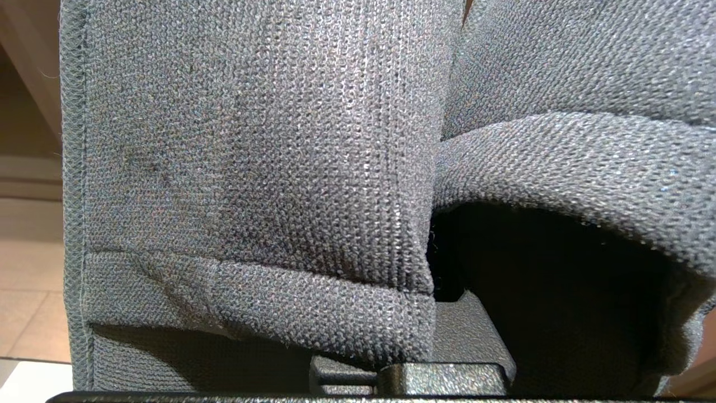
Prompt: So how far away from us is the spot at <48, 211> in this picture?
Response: 885 mm

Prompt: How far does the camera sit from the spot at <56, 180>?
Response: 864 mm

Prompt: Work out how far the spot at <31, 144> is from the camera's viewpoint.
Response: 934 mm

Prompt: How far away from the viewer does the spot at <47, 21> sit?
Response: 684 mm

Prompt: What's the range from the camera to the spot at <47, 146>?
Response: 933 mm

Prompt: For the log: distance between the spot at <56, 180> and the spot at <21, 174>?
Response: 83 mm

